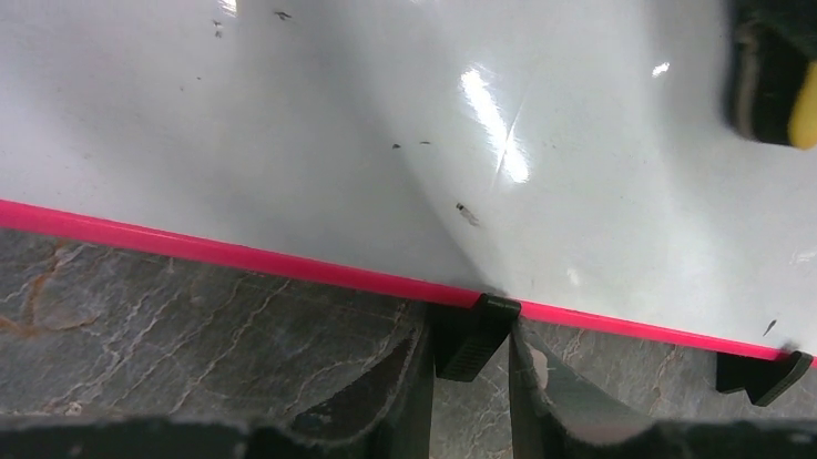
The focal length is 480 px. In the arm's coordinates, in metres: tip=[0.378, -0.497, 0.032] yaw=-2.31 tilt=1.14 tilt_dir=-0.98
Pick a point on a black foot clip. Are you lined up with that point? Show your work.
Black foot clip: at (755, 376)
Spot straight below the gripper: (471, 327)
Error right in the image ≈ 0.145 m
Error up in the image ≈ -0.018 m
Image right, in the arm's axes = (cos(yaw), sin(yaw)) = (cos(-2.31), sin(-2.31)) = (-0.674, -0.739)
Image up, in the arm's axes = (-sin(yaw), cos(yaw)) = (0.739, -0.674)
Move = error right × image right + error up × image up = 0.145 × (-0.674, -0.739) + (-0.018) × (0.739, -0.674) = (-0.111, -0.095) m
Target = tip + move = (0.378, -0.497) + (-0.111, -0.095) = (0.267, -0.592) m
Length of the move = √((-0.111)² + (-0.095)²) = 0.146 m
Lined up (within 0.02 m)? 0.146 ≥ 0.02, so no
